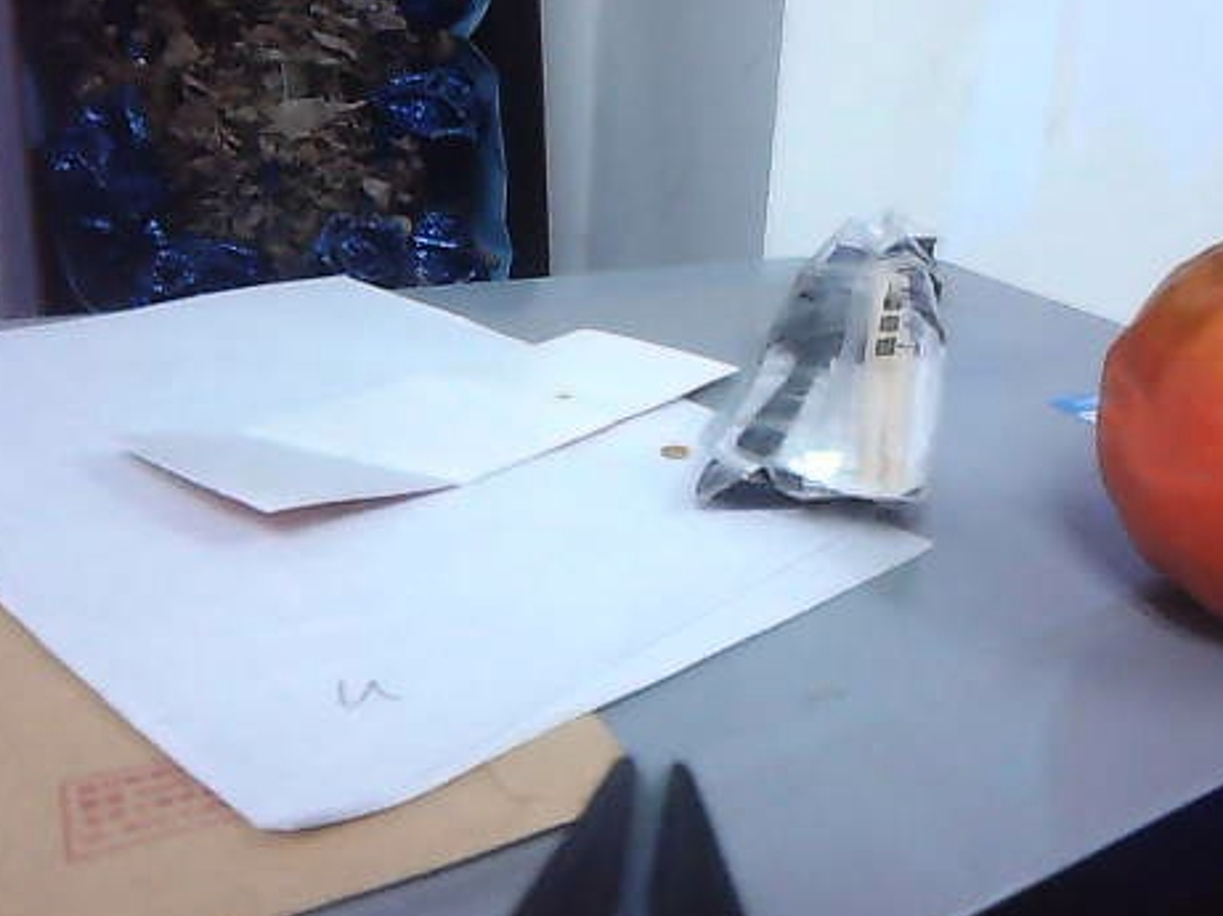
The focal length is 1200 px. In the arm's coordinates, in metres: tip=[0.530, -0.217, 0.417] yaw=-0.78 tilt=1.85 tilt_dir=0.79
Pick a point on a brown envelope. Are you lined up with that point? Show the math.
Brown envelope: at (54, 776)
Where the gripper would land if lowered vertically: below the picture
Offset right in the picture ≈ -0.078 m
Offset up in the picture ≈ 0.049 m
Picture right, in the arm's axes = (cos(yaw), sin(yaw)) = (cos(-0.78), sin(-0.78)) = (0.711, -0.703)
Picture up, in the arm's axes = (-sin(yaw), cos(yaw)) = (0.703, 0.711)
Move = offset right × picture right + offset up × picture up = -0.078 × (0.711, -0.703) + 0.049 × (0.703, 0.711) = (-0.021, 0.090) m
New position = tip + move = (0.530, -0.217) + (-0.021, 0.090) = (0.509, -0.127) m
Length of the move = √((-0.021)² + 0.090²) = 0.092 m
Lined up (within 0.02 m)? 0.092 ≥ 0.02, so no
